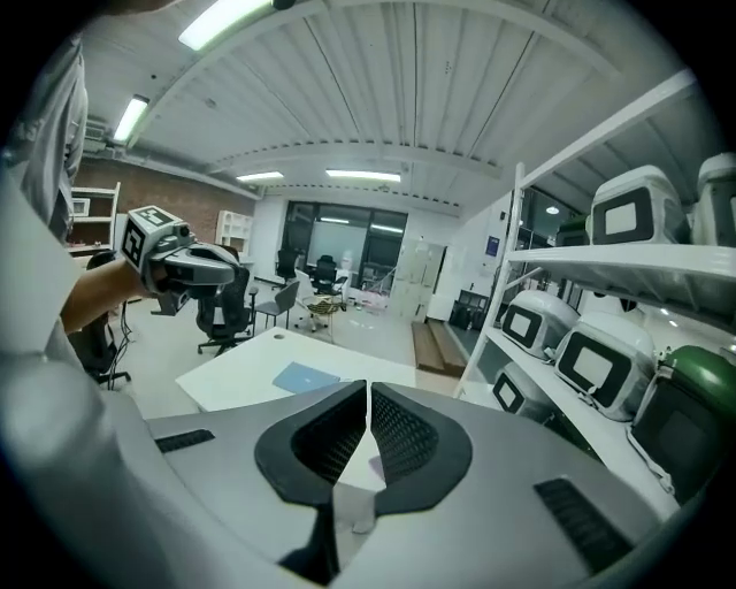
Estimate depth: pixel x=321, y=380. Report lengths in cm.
Somewhere near 61.4 centimeters.
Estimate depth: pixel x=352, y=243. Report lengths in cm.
Somewhere near 443.7 centimeters.
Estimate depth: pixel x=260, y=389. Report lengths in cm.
Somewhere near 49.2 centimeters.
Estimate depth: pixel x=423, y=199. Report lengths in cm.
Somewhere near 365.1 centimeters.
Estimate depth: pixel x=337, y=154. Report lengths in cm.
Somewhere near 207.9 centimeters.
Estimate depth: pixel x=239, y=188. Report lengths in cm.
Somewhere near 343.1 centimeters.
